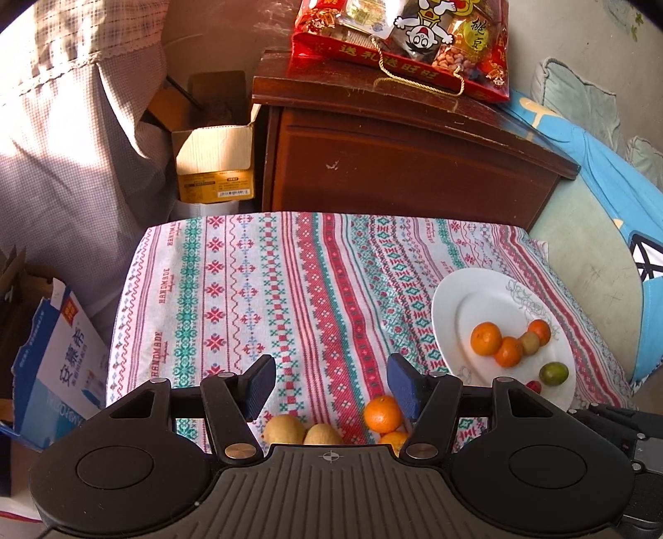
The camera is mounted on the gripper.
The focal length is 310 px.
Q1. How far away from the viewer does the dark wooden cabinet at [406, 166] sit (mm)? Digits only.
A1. 346

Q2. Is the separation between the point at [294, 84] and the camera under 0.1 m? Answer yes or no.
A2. No

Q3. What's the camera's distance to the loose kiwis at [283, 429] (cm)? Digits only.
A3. 18.3

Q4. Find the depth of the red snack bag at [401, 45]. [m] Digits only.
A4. 0.378

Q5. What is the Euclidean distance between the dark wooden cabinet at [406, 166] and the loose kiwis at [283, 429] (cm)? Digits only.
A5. 31.2

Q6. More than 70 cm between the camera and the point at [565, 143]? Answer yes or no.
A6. No

